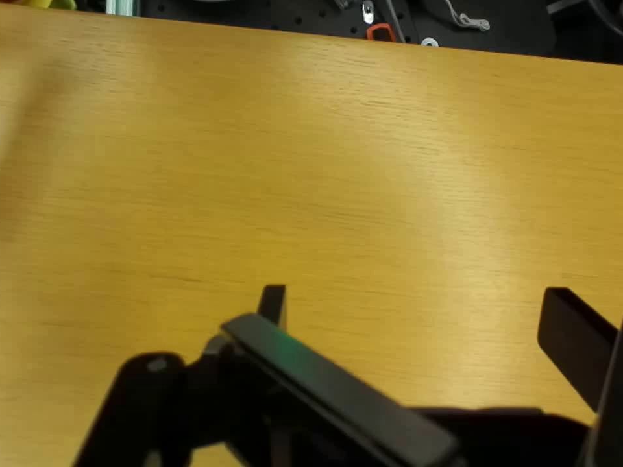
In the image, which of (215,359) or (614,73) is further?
(614,73)

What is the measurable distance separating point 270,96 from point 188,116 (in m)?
0.07

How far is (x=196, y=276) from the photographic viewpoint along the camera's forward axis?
0.37 m

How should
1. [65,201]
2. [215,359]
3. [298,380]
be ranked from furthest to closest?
[65,201] → [215,359] → [298,380]

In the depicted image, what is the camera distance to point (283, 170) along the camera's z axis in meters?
0.37

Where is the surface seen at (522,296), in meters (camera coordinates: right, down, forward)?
(0.171, 0.051, 0.380)

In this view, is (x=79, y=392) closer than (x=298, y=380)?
No

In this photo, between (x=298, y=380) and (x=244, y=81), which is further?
(x=244, y=81)

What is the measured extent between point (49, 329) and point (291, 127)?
241mm

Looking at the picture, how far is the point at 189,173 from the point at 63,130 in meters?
0.10

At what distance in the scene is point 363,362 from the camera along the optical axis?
1.235 ft

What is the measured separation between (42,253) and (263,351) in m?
0.32

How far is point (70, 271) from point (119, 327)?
56 millimetres

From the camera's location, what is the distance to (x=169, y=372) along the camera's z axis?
0.10 metres

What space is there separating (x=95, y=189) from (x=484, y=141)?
305 millimetres

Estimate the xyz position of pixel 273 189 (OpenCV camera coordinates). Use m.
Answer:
(-0.029, -0.034, 0.372)

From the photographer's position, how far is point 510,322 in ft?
1.25

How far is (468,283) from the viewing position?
37.8 centimetres

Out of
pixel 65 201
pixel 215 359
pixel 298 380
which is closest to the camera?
pixel 298 380

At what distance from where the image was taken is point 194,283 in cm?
37.1

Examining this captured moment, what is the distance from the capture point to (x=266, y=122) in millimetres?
371

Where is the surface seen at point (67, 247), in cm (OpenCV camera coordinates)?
(-18.5, 1.1, 36.7)

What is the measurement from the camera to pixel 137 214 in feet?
1.21
